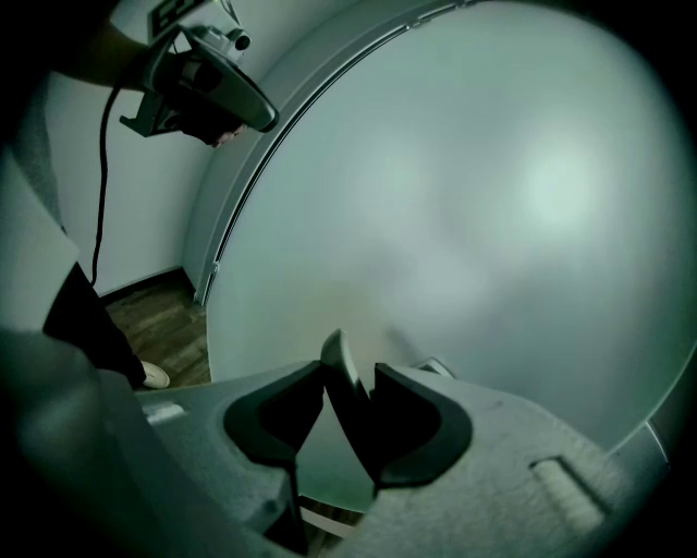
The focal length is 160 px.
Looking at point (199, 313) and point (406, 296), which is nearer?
point (406, 296)

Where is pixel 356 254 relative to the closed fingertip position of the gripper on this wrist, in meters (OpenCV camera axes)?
(0.029, -0.123, 0.370)

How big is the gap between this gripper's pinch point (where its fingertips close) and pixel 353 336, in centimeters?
48.3

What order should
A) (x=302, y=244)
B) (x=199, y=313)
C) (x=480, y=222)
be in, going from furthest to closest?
(x=199, y=313) > (x=302, y=244) > (x=480, y=222)

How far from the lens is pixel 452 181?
344 millimetres

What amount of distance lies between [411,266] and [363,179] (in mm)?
275

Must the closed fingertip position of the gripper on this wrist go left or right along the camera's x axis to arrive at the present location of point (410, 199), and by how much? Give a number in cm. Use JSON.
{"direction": "right", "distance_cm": 16.6}

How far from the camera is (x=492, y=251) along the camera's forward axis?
35.9 cm

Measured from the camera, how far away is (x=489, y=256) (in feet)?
1.20

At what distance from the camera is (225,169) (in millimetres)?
475

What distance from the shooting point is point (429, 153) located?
0.34 m

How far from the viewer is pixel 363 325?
1.775ft

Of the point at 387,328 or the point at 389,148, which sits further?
the point at 387,328

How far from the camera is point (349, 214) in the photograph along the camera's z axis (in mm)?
449

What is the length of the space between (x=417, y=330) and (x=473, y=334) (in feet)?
0.60

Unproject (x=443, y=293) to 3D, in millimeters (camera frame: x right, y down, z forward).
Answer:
(272, 44, 434)

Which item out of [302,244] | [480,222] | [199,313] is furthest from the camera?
[199,313]

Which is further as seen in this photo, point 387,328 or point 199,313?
point 199,313

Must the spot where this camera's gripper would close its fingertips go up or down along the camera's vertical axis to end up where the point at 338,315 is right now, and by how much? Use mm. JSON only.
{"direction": "down", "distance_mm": 75}

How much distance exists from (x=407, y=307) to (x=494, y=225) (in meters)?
0.34

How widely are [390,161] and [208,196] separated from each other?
2.367 ft

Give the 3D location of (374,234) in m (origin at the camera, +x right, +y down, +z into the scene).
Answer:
(0.070, -0.121, 0.447)

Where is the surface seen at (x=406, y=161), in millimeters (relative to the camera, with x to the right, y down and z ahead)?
(150, -303, 362)

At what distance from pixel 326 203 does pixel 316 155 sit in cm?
15.4

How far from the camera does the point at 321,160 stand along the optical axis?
0.42 m

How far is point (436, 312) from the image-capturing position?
45.6 centimetres

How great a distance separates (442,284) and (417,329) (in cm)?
16.4
